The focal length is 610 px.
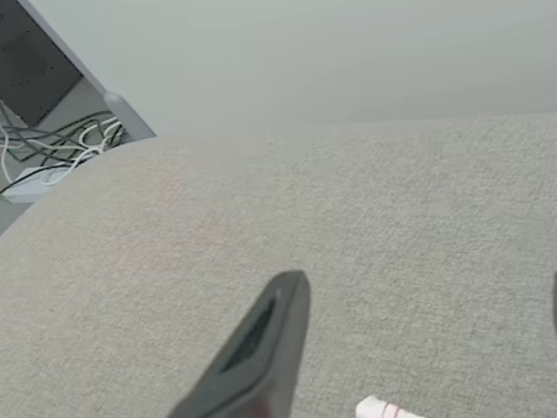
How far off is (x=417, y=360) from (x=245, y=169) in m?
0.24

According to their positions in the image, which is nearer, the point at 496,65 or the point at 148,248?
the point at 148,248

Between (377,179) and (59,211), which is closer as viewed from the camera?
(377,179)

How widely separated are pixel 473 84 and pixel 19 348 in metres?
0.48

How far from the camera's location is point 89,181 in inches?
22.92

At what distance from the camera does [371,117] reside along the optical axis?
0.75 metres

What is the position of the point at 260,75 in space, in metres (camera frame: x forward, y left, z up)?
(0.795, 0.022, 0.172)

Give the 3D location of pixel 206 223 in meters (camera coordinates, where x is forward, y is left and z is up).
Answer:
(0.421, 0.046, -0.009)

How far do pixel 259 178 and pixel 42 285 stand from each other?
0.17 meters

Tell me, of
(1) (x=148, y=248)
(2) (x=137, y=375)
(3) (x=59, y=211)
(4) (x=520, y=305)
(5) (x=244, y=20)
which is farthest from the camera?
(5) (x=244, y=20)

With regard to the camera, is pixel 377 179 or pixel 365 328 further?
pixel 377 179

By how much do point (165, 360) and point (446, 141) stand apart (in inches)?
7.90

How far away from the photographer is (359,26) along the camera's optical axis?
2.128ft

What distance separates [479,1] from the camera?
0.55 m

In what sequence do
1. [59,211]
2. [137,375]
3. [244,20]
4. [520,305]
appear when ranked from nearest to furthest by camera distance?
[520,305] < [137,375] < [59,211] < [244,20]

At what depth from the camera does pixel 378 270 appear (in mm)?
303

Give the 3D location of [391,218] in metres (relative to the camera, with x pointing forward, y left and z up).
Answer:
(0.329, -0.061, -0.005)

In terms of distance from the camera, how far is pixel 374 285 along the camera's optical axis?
0.975 ft

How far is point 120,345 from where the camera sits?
1.215 feet

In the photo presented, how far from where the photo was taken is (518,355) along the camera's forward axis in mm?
227

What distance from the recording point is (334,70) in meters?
0.72

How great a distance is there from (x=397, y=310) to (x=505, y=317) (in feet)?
0.17

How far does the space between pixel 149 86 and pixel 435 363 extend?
0.77m
